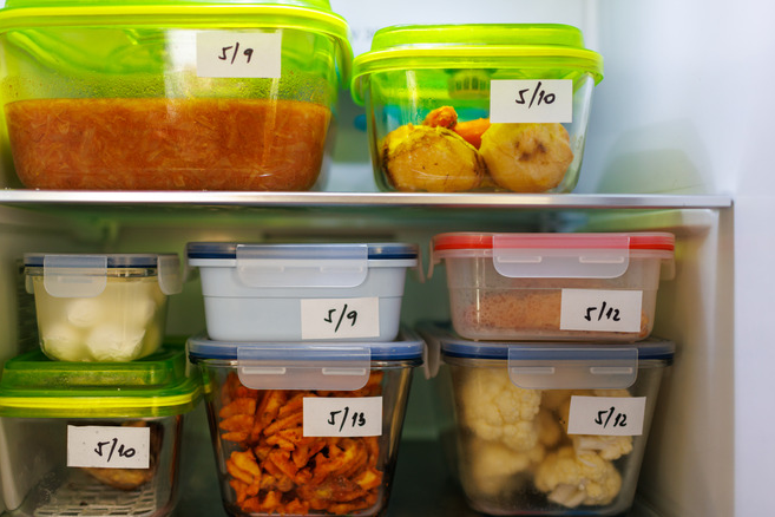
Input: Along the viewing direction, how far away is the green lid container at x=93, y=388?
A. 22 inches
B. 13 inches
Output: A
Input: How long would a straight line from the food storage container at x=477, y=106 to the blue lid at x=312, y=349 be?
A. 24 inches
B. 8 inches
C. 14 inches
Output: B
Input: Can you tell how far pixel x=163, y=125 is from the camera?
A. 40 inches
B. 21 inches
Output: B
Input: Please tell me the depth of the blue lid at x=312, y=349 as seen from the camera.
A. 21 inches
B. 58 inches
C. 35 inches
D. 97 inches
Output: A
Input: Give me the direct distance from the green lid at x=474, y=50 to the green lid container at x=93, y=388.
A. 13 inches
B. 25 inches
C. 7 inches
Output: A
Input: Give me the range from the camera to pixel x=409, y=71.
A. 11 inches
B. 22 inches
C. 45 inches
Output: B
Input: The food storage container at x=477, y=106 — depth?
A. 15 inches
B. 22 inches
Output: B
